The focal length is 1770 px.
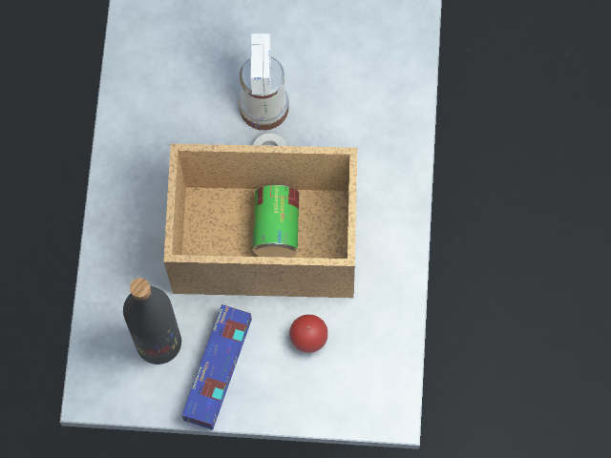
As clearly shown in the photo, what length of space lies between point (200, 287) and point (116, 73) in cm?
43.2

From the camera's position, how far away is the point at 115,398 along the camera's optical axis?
288.2cm

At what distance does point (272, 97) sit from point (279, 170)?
0.396 feet

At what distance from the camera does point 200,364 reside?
9.384 feet

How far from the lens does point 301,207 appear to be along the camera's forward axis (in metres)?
2.984

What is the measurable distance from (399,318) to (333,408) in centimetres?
18.8

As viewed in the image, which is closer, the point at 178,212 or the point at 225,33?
the point at 178,212

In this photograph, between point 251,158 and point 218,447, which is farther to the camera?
point 218,447

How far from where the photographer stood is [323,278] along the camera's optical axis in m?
2.835

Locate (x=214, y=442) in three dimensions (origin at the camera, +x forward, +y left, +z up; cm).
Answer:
(364.2, 18.7, -43.9)

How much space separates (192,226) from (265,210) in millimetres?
144

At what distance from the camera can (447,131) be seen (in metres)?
3.863

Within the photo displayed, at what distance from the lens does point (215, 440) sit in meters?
3.644

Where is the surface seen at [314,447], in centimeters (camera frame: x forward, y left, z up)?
(363.5, -1.9, -45.0)

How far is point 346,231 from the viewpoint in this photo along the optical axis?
2968 millimetres

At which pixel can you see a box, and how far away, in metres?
[261, 63], 2.842 metres

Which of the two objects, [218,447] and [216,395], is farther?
[218,447]

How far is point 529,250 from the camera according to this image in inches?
148.40
